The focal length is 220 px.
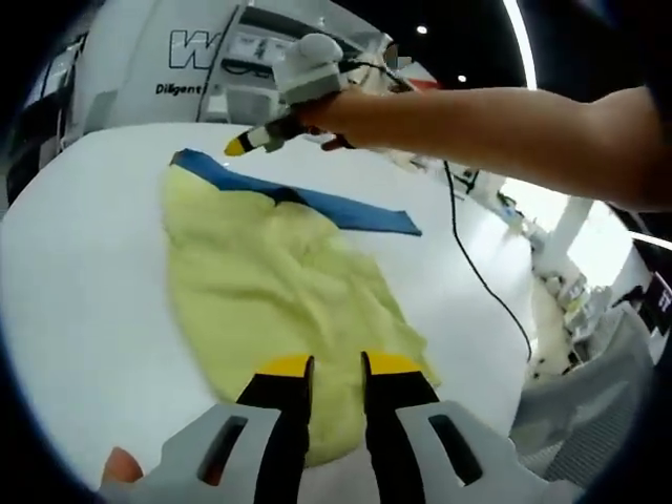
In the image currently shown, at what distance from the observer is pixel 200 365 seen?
10.1 centimetres

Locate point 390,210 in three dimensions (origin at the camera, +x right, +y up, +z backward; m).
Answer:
(0.100, 0.084, -0.445)

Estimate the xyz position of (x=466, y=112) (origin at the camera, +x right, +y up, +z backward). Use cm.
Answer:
(9.9, 11.0, -13.1)

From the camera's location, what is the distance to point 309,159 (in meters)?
0.58

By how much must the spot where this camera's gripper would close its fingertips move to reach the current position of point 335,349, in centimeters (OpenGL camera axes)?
(-0.1, -1.4, -1.3)

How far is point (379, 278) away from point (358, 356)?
79 mm

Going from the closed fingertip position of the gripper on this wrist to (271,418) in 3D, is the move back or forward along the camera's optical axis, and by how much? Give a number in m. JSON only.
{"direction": "back", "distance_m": 0.070}

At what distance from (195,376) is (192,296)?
0.06 m

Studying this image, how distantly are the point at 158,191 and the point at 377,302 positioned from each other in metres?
0.31

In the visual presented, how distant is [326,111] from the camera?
189mm

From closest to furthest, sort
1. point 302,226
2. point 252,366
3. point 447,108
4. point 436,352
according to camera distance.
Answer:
point 252,366 → point 447,108 → point 436,352 → point 302,226

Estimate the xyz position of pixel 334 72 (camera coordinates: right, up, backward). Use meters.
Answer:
(-0.007, 0.175, -0.167)

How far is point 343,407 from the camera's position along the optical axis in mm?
110

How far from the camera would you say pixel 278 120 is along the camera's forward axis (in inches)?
8.18

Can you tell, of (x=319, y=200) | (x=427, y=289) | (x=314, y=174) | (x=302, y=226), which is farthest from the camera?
(x=314, y=174)

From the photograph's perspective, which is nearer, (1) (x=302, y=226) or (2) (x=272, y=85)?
(1) (x=302, y=226)

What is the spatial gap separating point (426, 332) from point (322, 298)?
0.11m

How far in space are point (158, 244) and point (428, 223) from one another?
0.50 m

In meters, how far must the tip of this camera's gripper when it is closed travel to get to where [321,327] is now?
0.02

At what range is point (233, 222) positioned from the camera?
0.20 metres

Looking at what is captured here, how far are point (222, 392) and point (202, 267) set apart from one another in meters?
0.10

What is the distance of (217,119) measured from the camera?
4.896 feet

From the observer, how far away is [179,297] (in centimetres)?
12.8

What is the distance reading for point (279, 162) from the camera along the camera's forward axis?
476mm

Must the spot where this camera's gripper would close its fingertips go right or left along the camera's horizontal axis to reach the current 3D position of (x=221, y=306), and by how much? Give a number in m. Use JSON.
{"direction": "left", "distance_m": 0.081}

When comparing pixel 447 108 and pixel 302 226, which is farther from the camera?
pixel 302 226
